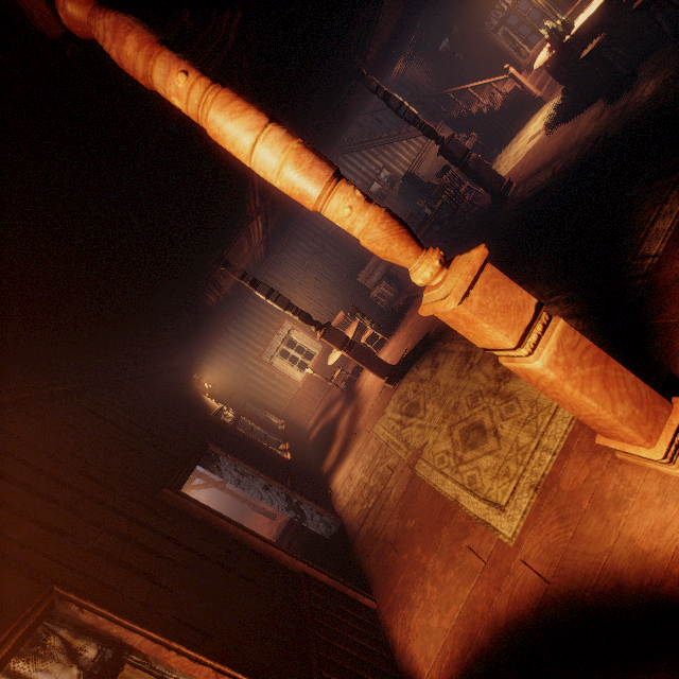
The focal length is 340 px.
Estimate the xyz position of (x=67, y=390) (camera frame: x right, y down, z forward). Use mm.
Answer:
(-2881, 545, 3594)

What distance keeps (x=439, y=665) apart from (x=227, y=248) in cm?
632

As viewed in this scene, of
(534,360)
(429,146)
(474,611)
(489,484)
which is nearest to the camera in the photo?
(534,360)

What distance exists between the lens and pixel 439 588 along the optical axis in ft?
9.15

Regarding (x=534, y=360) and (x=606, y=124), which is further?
(x=606, y=124)

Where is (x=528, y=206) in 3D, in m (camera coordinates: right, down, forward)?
(3.13, -2.20, 5.61)

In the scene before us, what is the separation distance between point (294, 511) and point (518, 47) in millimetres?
12241

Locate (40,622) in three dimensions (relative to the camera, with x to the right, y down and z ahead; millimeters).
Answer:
(-1303, 1234, 1481)

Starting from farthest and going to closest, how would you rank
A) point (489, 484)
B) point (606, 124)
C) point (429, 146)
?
point (429, 146), point (606, 124), point (489, 484)

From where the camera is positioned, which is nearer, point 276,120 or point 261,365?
point 276,120

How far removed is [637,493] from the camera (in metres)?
1.98

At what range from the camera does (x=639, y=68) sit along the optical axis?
5.15m

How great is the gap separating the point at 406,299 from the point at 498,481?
6.60m

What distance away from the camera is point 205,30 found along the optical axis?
2.55 metres

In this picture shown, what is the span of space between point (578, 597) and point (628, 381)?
126 cm

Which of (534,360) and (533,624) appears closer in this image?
(534,360)

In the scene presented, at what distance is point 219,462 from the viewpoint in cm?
463

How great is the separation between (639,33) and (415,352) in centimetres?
625

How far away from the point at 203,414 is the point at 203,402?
2.59 ft

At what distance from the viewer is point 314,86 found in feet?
17.5

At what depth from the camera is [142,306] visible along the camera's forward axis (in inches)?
178

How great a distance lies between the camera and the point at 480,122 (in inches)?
397

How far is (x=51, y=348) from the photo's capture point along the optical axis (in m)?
3.25
